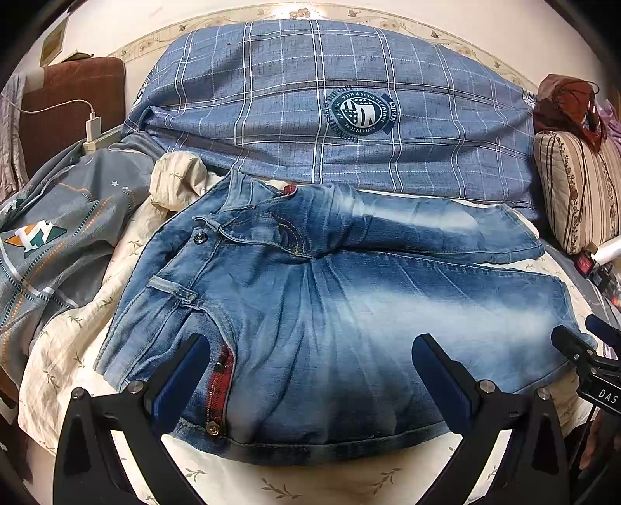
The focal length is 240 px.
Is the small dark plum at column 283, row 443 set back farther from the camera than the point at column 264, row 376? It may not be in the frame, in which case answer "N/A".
N/A

Depth estimate for the point at column 448, row 158, please. I need it in centimeters.
40.8

Give the depth of the point at column 433, row 159 relative to the camera. I need it in centimeters.
41.2

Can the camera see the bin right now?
no

